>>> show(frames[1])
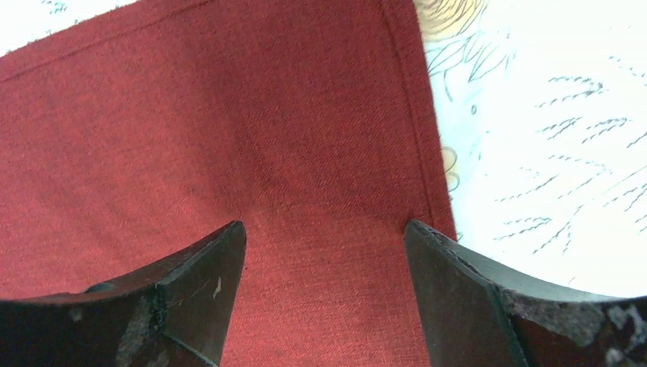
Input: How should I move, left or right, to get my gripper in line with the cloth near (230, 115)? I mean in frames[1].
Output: Left
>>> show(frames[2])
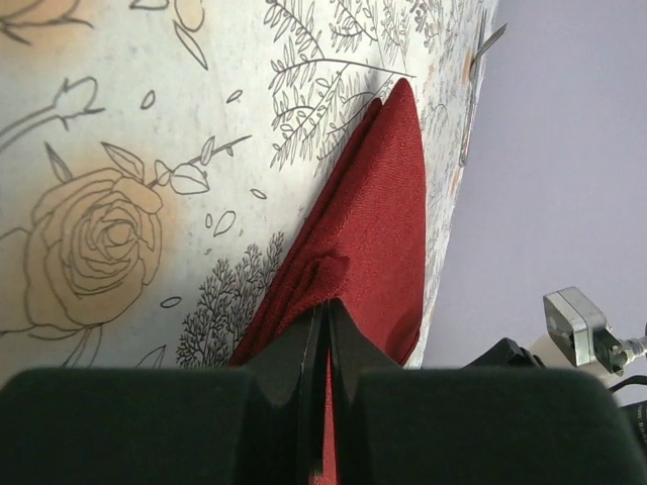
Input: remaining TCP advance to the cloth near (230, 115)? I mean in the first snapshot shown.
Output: About 3.5cm
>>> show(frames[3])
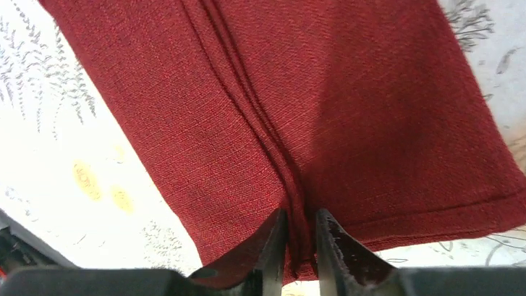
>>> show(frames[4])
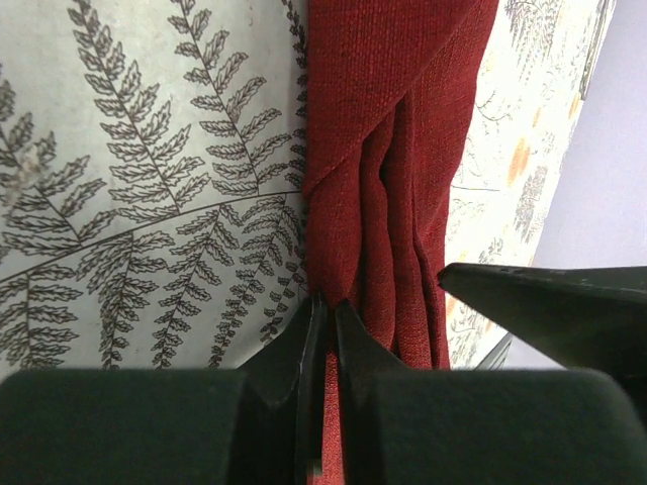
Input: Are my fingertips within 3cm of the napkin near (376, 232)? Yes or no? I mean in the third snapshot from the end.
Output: No
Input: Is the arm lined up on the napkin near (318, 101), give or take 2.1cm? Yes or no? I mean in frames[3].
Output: No
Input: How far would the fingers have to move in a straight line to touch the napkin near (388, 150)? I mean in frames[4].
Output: About 5.4cm
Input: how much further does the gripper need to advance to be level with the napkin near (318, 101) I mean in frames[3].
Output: About 2.3cm
